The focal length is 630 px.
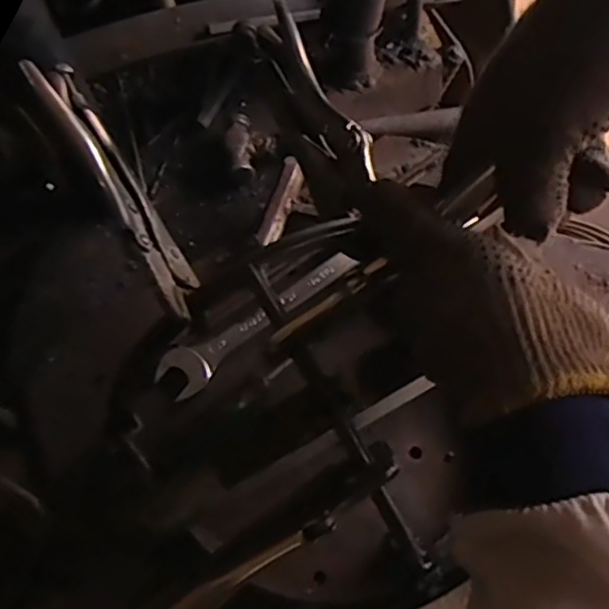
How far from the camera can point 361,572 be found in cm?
38.0

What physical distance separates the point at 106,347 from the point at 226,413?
0.384 feet

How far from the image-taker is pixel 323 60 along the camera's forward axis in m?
0.599

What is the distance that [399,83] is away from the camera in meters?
0.597

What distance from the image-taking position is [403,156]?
1.686ft

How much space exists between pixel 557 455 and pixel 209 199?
381 millimetres

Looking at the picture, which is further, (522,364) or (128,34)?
(128,34)

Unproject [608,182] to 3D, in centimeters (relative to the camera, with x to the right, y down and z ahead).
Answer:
(16.2, -6.5, 33.5)

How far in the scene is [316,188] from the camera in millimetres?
415

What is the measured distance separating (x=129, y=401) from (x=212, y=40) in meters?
0.305

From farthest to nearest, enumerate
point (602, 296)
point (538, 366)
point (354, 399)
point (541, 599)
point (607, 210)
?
point (607, 210), point (602, 296), point (354, 399), point (538, 366), point (541, 599)

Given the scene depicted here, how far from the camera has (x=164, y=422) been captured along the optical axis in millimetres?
426

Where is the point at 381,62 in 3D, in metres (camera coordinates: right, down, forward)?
(0.074, -0.235, 0.611)

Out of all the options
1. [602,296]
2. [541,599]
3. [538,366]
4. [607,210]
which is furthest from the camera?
[607,210]

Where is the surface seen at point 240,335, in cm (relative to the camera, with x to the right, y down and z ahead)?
(-4.5, 2.2, 44.8)

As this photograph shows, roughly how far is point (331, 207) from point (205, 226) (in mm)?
162

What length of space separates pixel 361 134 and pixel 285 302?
136 millimetres

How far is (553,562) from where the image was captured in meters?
0.216

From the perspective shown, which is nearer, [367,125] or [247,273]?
[247,273]

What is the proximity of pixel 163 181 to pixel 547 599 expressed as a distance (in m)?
0.445

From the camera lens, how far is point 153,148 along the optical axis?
1.853 ft

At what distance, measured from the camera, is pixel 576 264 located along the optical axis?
0.456 metres

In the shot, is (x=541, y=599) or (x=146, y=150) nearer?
(x=541, y=599)
